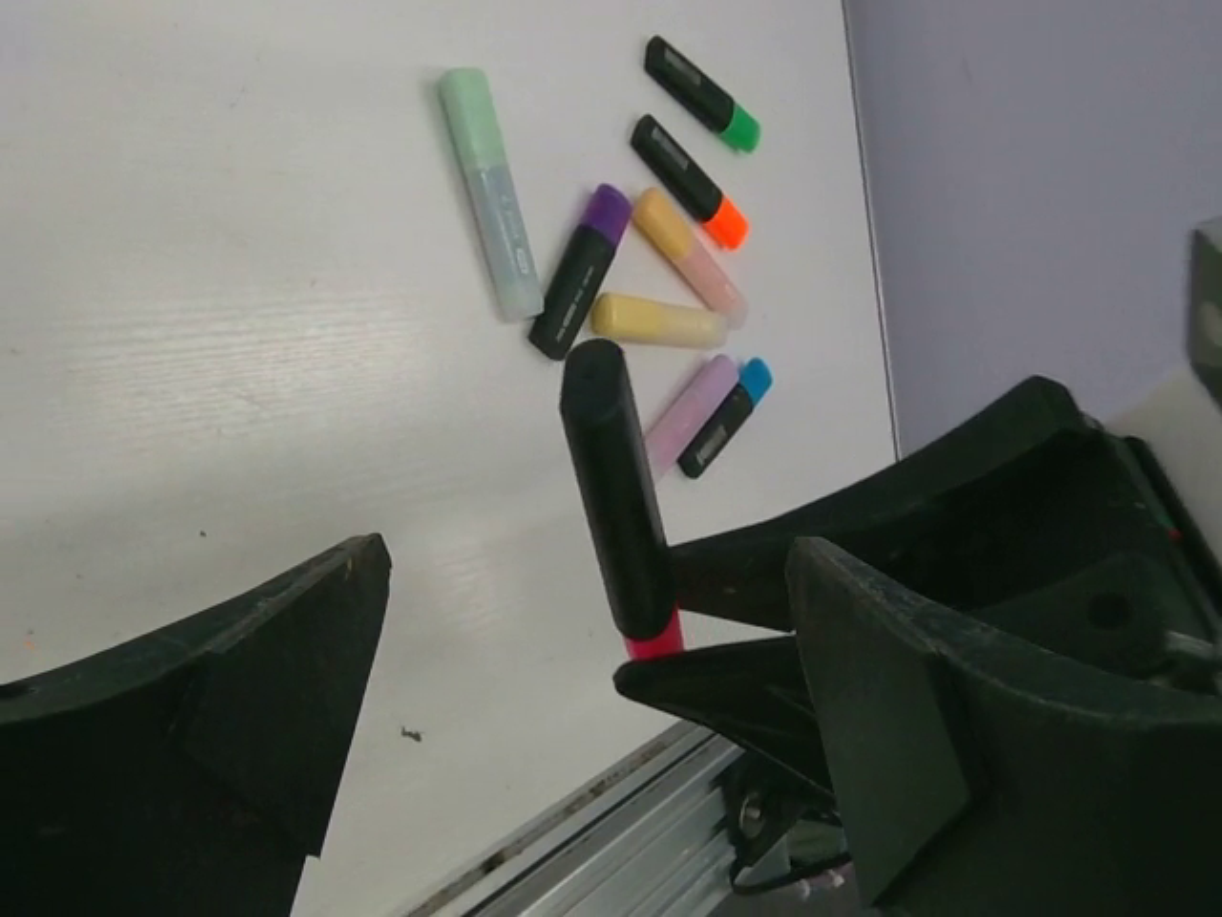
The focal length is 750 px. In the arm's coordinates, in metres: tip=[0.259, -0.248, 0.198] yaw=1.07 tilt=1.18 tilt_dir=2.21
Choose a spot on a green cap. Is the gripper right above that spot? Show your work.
Green cap: pixel (464, 90)
Where the gripper would land: (242, 551)
Gap right in the picture ≈ 0.080 m
Gap up in the picture ≈ 0.212 m
Picture right, in the arm's axes = (cos(yaw), sin(yaw)) = (cos(1.07), sin(1.07)) = (0.480, 0.877)
Picture up, in the arm's axes = (-sin(yaw), cos(yaw)) = (-0.877, 0.480)
Move = gap right · picture right + gap up · picture up = 0.080 · (0.480, 0.877) + 0.212 · (-0.877, 0.480) = (-0.148, 0.172) m
Target = tip + move = (0.259, -0.248) + (-0.148, 0.172) = (0.111, -0.076) m
Length of the move = √((-0.148)² + 0.172²) = 0.227 m
Lined up (within 0.02 m)? 0.227 ≥ 0.02, so no
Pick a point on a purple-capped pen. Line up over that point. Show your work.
Purple-capped pen: pixel (587, 256)
Where the gripper would land: (242, 551)
Gap right in the picture ≈ 0.162 m
Gap up in the picture ≈ 0.156 m
Picture right, in the arm's axes = (cos(yaw), sin(yaw)) = (cos(1.07), sin(1.07)) = (0.480, 0.877)
Picture up, in the arm's axes = (-sin(yaw), cos(yaw)) = (-0.877, 0.480)
Move = gap right · picture right + gap up · picture up = 0.162 · (0.480, 0.877) + 0.156 · (-0.877, 0.480) = (-0.059, 0.217) m
Target = tip + move = (0.259, -0.248) + (-0.059, 0.217) = (0.200, -0.031) m
Length of the move = √((-0.059)² + 0.217²) = 0.225 m
Lined up before the move (within 0.02 m)? 0.225 ≥ 0.02, so no
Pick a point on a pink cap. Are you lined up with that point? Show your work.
Pink cap: pixel (680, 421)
Where the gripper would land: (242, 551)
Gap right in the picture ≈ 0.246 m
Gap up in the picture ≈ 0.078 m
Picture right, in the arm's axes = (cos(yaw), sin(yaw)) = (cos(1.07), sin(1.07)) = (0.480, 0.877)
Picture up, in the arm's axes = (-sin(yaw), cos(yaw)) = (-0.877, 0.480)
Move = gap right · picture right + gap up · picture up = 0.246 · (0.480, 0.877) + 0.078 · (-0.877, 0.480) = (0.050, 0.253) m
Target = tip + move = (0.259, -0.248) + (0.050, 0.253) = (0.309, 0.005) m
Length of the move = √(0.050² + 0.253²) = 0.258 m
Lined up (within 0.02 m)? 0.258 ≥ 0.02, so no
